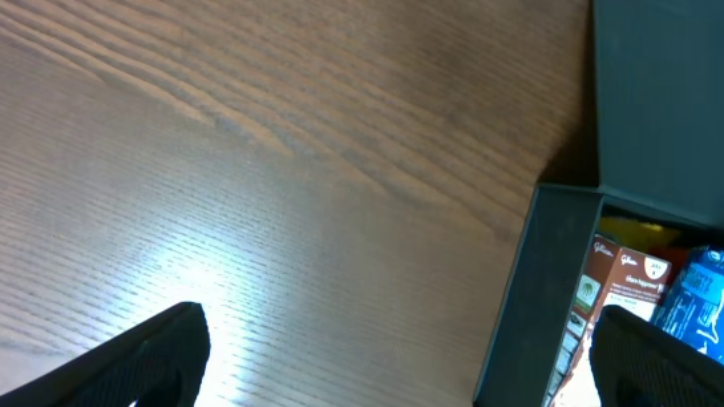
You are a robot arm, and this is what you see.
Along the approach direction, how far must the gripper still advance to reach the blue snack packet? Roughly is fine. 14 cm
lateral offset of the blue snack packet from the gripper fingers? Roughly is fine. Right: 20 cm
